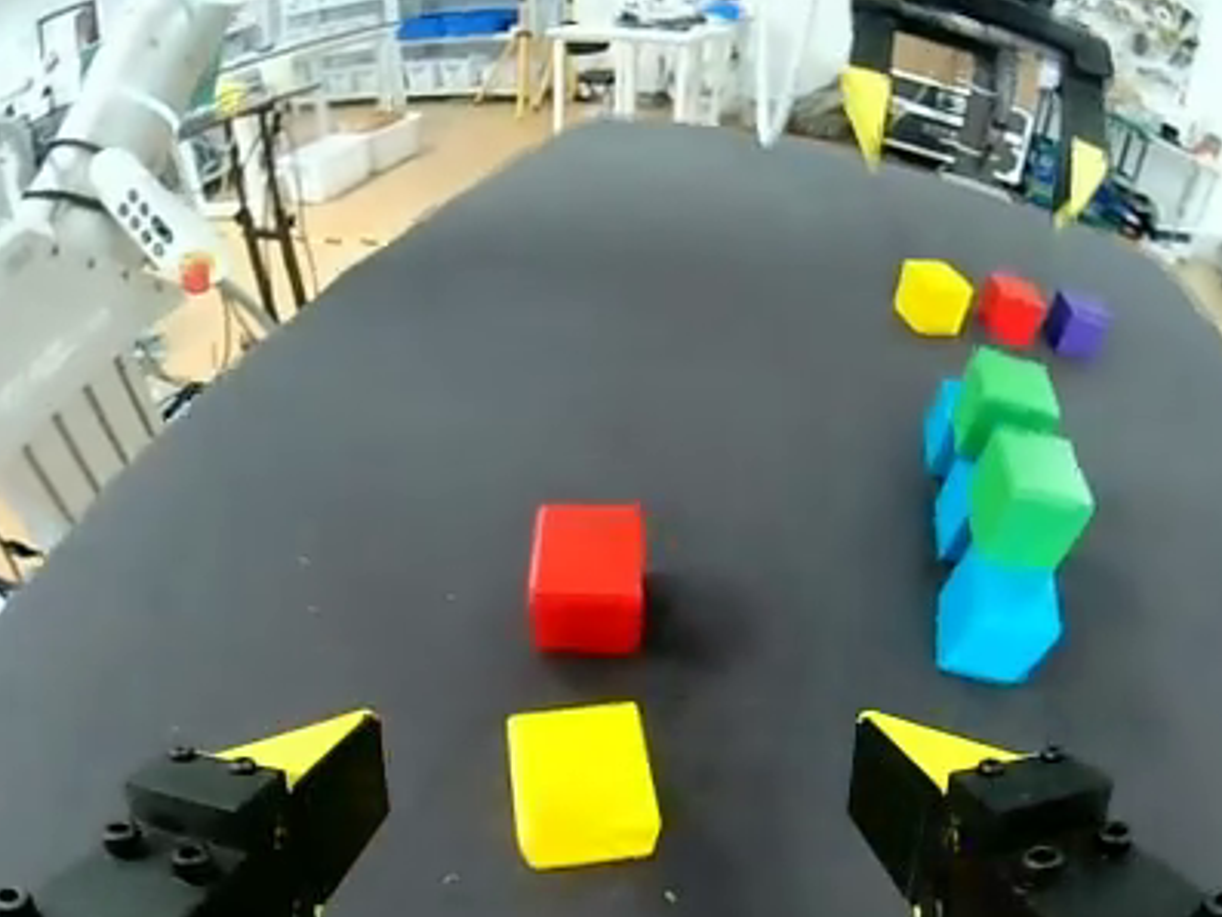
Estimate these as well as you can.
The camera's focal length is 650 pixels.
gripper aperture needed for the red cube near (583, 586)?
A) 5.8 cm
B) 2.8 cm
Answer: B) 2.8 cm
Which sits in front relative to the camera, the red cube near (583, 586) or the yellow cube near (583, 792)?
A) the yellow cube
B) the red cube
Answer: A) the yellow cube
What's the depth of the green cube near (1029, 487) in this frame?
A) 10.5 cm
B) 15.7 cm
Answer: B) 15.7 cm
